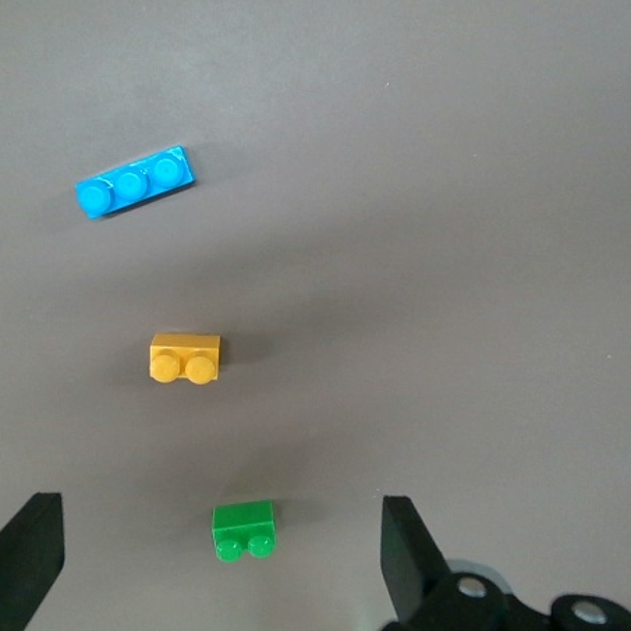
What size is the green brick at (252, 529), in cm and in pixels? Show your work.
Actual span ≈ 6.1 cm
Endpoints: (214, 535), (274, 527)
Span in the image = √((274 - 214)² + (535 - 527)²) = 61 px
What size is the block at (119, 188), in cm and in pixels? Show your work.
Actual span ≈ 9.4 cm
Endpoints: (80, 203), (189, 164)
Span in the image = √((189 - 80)² + (203 - 164)²) = 116 px
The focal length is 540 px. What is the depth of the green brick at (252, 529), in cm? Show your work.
Distance = focal length · actual span / span in the image = 540 · 6.1 / 61 = 54.0 cm
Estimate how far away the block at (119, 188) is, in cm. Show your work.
Distance = focal length · actual span / span in the image = 540 · 9.4 / 116 = 43.8 cm
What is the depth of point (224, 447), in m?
0.560
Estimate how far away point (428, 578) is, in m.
0.116
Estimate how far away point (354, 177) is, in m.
0.494
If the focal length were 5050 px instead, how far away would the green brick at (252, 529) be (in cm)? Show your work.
Distance = focal length · actual span / span in the image = 5050 · 6.1 / 61 = 505.0 cm
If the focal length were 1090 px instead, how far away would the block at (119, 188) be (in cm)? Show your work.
Distance = focal length · actual span / span in the image = 1090 · 9.4 / 116 = 88.3 cm
